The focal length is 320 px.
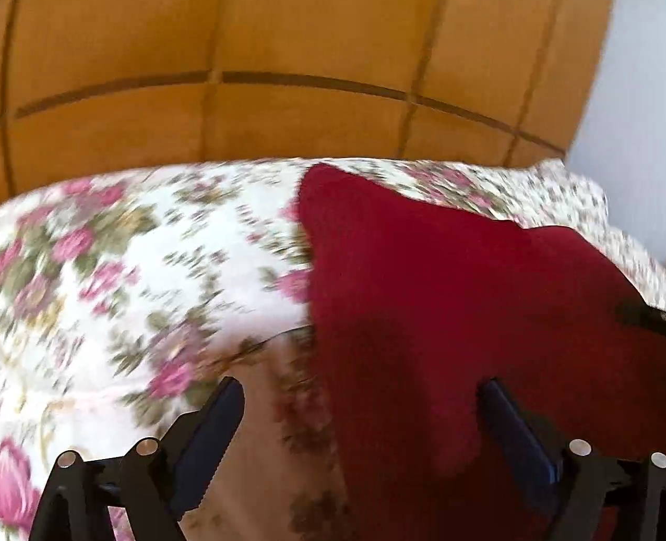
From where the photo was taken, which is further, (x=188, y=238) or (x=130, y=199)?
(x=130, y=199)

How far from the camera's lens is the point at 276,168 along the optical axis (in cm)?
44.0

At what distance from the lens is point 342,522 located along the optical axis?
0.117 metres

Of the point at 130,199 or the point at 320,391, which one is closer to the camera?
the point at 320,391

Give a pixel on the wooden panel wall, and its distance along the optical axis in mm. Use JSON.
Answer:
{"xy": [260, 51], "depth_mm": 435}

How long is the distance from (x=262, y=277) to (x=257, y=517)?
17.9 centimetres

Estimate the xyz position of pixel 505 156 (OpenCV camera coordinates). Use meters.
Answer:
(0.492, -0.343, 0.802)

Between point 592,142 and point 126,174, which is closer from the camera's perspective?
point 126,174

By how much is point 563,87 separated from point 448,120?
516 millimetres

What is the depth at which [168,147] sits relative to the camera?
1.536ft

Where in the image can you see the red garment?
(459, 323)

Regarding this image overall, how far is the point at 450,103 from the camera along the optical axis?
630mm

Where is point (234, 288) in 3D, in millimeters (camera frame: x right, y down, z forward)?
(-77, 13, 242)

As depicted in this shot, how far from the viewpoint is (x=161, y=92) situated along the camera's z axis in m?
0.408

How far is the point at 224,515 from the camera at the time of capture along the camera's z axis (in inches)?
4.36

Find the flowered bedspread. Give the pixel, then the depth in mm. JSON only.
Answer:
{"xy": [104, 286], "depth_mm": 224}

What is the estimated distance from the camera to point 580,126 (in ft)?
2.769

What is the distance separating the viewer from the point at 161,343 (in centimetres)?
18.9

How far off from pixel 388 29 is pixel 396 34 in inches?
0.80

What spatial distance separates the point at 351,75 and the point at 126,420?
601 millimetres
